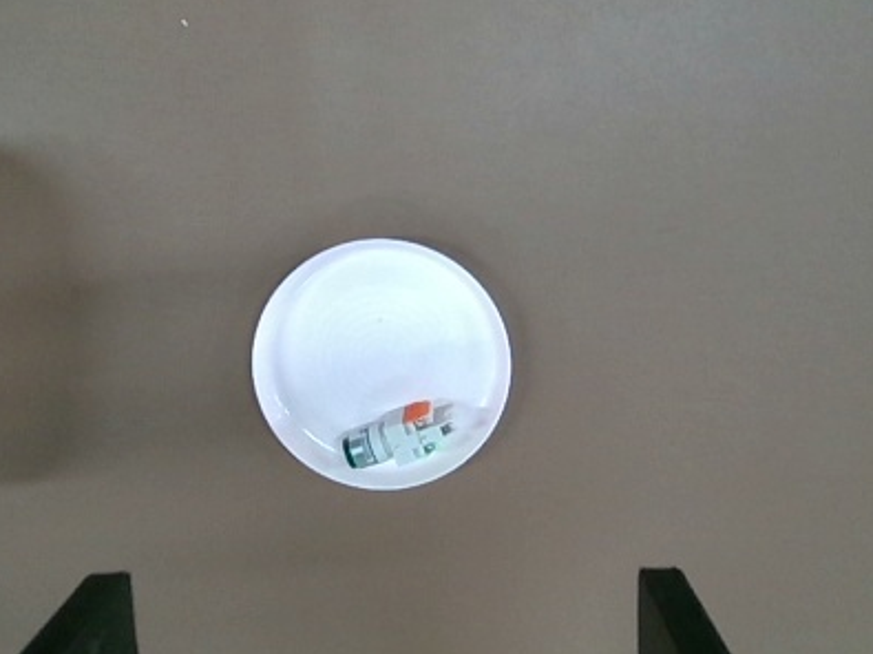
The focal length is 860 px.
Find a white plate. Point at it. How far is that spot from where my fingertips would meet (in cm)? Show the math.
Where the fingertips would meet: pixel (386, 584), depth ≈ 16.4 cm
White plate: pixel (372, 312), depth ≈ 60.9 cm
Forward = object depth - fingertip depth = 60.9 - 16.4 = 44.5 cm
Right of the fingertips ≈ -4.0 cm
Down from the fingertips ≈ -3.2 cm
Total distance = √(forward² + right² + down²) = √(44.5² + (-4.0)² + (-3.2)²) = 44.8 cm
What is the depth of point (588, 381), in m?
0.63
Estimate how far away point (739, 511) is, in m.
0.64
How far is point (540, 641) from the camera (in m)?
0.66
